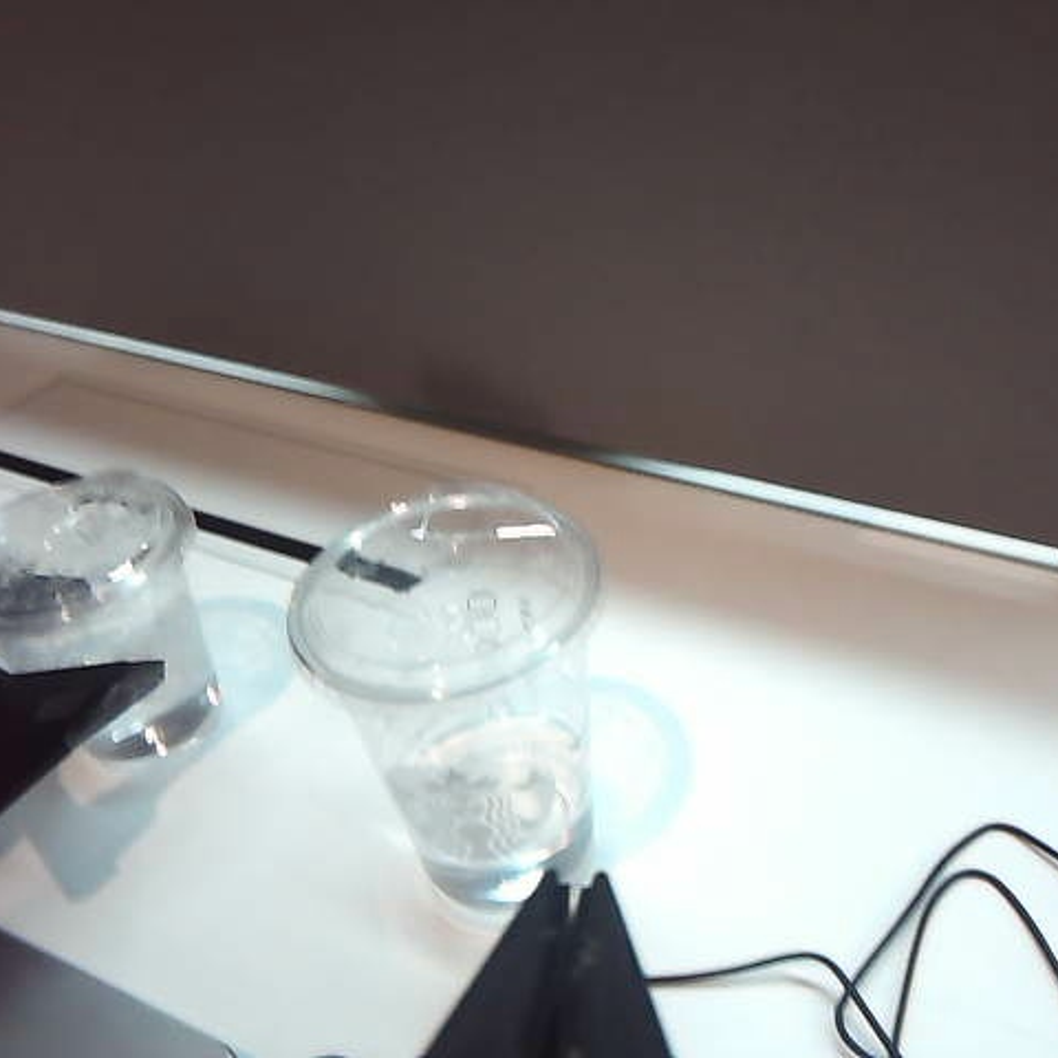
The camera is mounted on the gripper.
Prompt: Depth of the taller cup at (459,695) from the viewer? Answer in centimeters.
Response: Estimated at 28.3 cm.

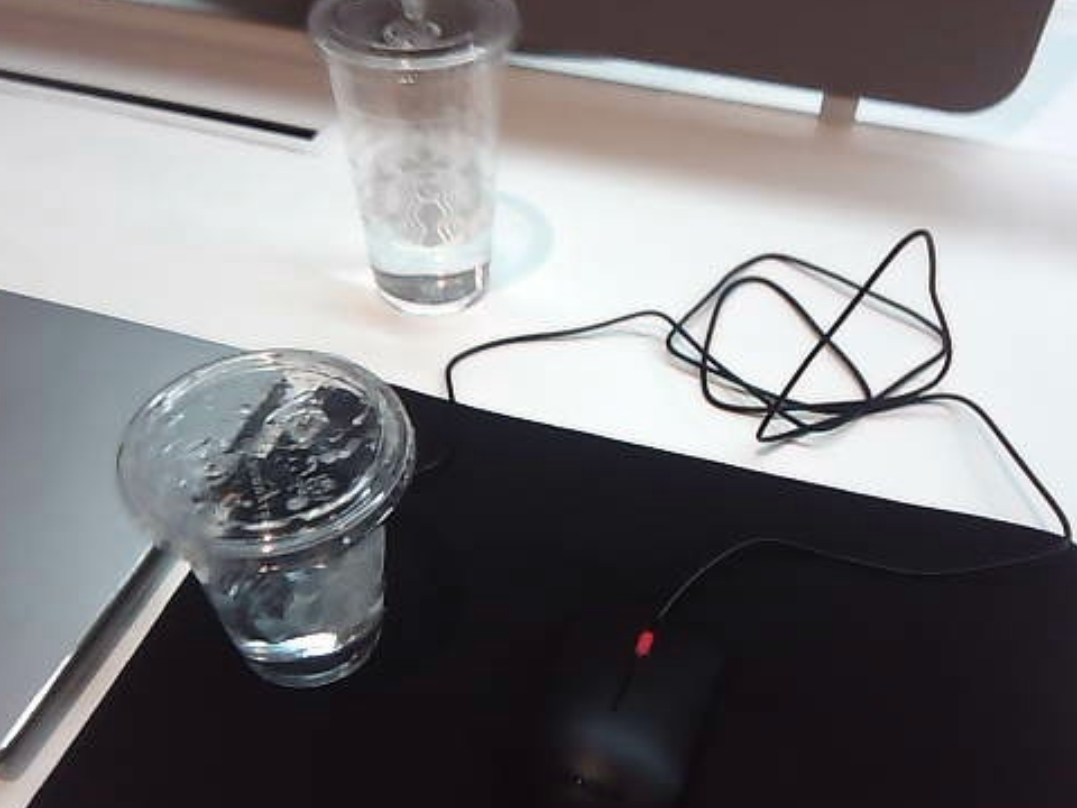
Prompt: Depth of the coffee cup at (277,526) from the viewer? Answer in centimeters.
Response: Estimated at 31.7 cm.

